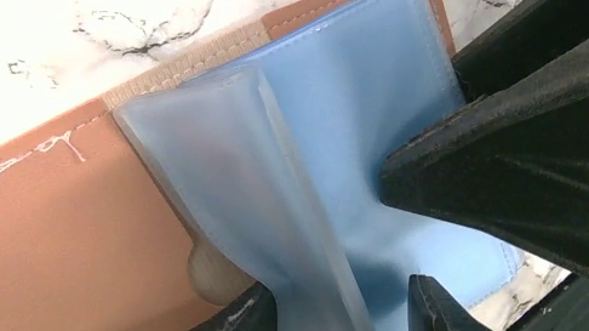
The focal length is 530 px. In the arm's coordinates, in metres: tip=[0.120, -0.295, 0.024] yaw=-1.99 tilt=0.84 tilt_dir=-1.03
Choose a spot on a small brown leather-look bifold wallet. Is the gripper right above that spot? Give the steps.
Small brown leather-look bifold wallet: at (33, 268)
Where the gripper would land: (347, 287)
Gap right in the image ≈ -0.074 m
Gap up in the image ≈ 0.015 m
Image right, in the arm's axes = (cos(yaw), sin(yaw)) = (cos(-1.99), sin(-1.99)) = (-0.407, -0.913)
Image up, in the arm's axes = (-sin(yaw), cos(yaw)) = (0.913, -0.407)
Move = gap right * image right + gap up * image up = -0.074 * (-0.407, -0.913) + 0.015 * (0.913, -0.407) = (0.044, 0.061) m
New position = tip + move = (0.120, -0.295) + (0.044, 0.061) = (0.164, -0.234) m
Length of the move = sqrt(0.044^2 + 0.061^2) = 0.075 m
Lined up (within 0.02 m)? 0.075 >= 0.02, so no
